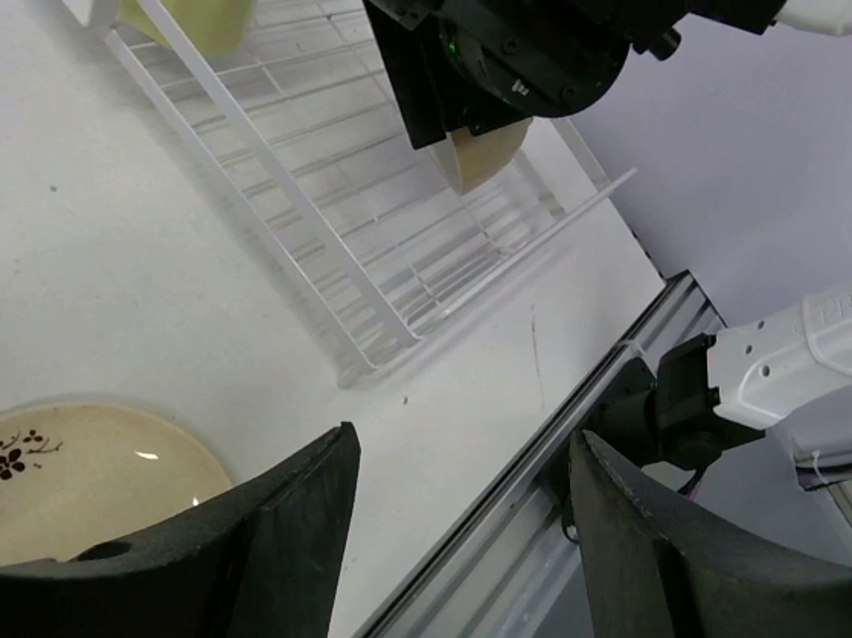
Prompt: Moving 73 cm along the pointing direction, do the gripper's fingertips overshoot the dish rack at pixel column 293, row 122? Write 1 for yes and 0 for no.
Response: 1

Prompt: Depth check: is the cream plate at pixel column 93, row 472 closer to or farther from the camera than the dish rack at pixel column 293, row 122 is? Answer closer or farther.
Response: closer

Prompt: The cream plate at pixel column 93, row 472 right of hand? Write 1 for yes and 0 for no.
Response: 0

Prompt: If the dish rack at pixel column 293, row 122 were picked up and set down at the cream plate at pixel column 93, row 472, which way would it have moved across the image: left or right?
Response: left

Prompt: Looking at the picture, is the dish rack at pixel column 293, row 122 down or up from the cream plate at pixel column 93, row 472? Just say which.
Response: up

